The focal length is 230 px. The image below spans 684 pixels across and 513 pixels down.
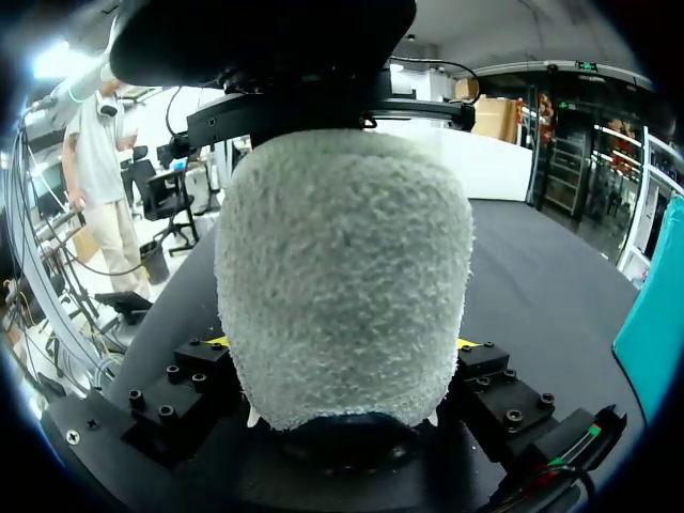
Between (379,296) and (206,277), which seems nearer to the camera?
(379,296)

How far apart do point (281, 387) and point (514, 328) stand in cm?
16.9

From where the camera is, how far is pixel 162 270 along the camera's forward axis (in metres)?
1.359

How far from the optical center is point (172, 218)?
1805 millimetres

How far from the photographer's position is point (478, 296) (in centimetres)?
16.6

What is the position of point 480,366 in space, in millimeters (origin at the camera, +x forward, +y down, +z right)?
(62, 40, 48)

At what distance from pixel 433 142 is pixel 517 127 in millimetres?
3219

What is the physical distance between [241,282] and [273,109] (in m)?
0.072

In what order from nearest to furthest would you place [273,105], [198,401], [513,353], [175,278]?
1. [198,401]
2. [273,105]
3. [513,353]
4. [175,278]

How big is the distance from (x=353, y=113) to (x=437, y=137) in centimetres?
38.5

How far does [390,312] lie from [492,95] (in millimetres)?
5120

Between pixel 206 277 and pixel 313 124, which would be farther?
pixel 206 277

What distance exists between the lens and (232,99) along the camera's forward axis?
0.243 feet

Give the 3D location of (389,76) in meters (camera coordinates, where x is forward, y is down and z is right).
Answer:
(0.078, -0.079, 0.021)

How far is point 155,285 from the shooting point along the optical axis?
1.300m

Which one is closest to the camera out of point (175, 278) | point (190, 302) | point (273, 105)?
point (273, 105)

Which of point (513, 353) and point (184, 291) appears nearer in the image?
point (513, 353)

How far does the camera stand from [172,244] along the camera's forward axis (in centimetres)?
183.6

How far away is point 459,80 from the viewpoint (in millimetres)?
3337

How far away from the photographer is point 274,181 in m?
0.045

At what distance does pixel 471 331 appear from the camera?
0.134 metres

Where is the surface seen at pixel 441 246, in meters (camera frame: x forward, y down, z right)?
(0.049, -0.001, 0.023)

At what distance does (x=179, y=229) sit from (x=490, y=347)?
2.479m
